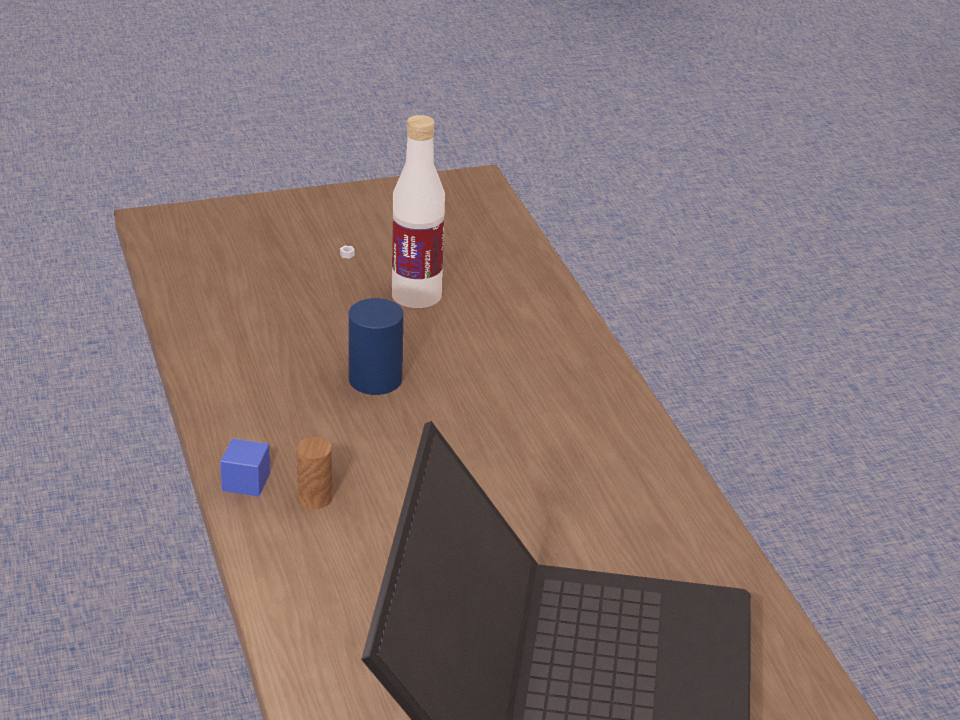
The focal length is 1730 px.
The cube seen at (245, 467) has a depth from the camera of 5.7 ft.
Between the cylinder seen at (375, 346) and the spot at pixel (80, 259), the nearer to the camera turns out to be the cylinder seen at (375, 346).
Between the spot at pixel (764, 178) and the bottle seen at (418, 221), the one lying at greater depth is the spot at pixel (764, 178).
The spot at pixel (565, 602) appears at a camera distance of 5.3 ft.
From where the picture was taken, the spot at pixel (174, 222) is about 7.2 ft away.
